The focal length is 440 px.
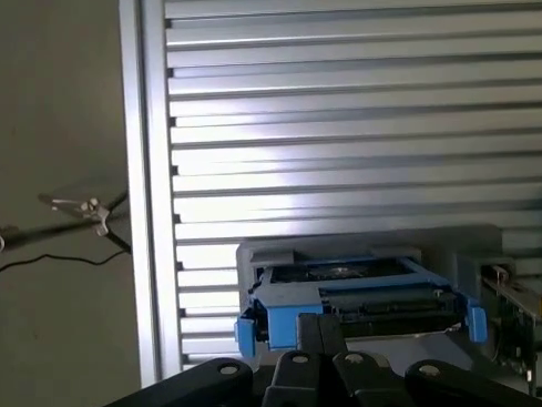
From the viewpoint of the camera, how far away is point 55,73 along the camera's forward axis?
4.179ft

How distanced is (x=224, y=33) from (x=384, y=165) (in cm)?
16.9

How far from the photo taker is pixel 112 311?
4.225 ft

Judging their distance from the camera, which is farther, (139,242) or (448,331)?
(139,242)

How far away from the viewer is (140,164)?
0.365 metres

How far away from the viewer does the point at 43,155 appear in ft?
4.222

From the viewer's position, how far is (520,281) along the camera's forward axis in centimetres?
35.2

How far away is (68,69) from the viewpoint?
127.0 centimetres

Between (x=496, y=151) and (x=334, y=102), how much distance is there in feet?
0.452

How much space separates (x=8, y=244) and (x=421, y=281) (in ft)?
1.755

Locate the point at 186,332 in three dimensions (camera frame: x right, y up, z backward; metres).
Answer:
(-0.071, -0.109, -0.370)

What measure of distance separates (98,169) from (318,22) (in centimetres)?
106.4

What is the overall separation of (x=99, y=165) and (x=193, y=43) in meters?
1.007

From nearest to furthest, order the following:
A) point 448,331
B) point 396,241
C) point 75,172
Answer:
1. point 448,331
2. point 396,241
3. point 75,172

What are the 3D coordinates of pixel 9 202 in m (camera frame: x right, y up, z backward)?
(-0.775, 0.003, -1.305)

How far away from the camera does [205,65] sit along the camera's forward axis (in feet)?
1.180

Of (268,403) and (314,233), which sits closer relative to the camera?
(268,403)

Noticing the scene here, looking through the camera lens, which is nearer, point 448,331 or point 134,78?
point 448,331

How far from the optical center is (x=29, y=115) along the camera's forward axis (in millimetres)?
1287

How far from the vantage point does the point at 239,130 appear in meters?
0.359

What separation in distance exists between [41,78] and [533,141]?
1320 mm

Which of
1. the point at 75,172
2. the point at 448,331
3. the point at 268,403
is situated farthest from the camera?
the point at 75,172

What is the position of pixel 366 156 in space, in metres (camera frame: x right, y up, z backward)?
(0.078, 0.038, -0.355)
